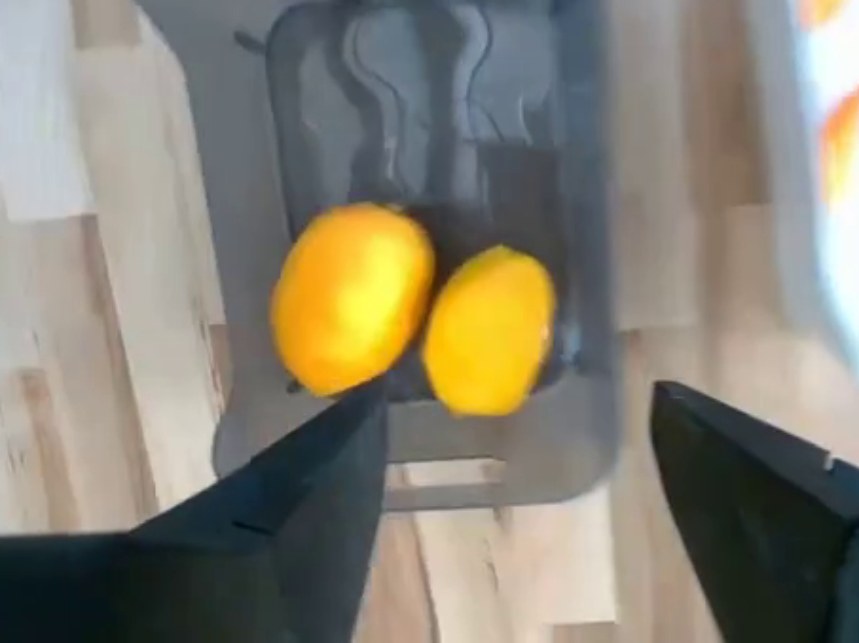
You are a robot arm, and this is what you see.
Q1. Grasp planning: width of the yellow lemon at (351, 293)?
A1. 54 mm

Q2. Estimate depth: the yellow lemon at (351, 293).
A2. 219 mm

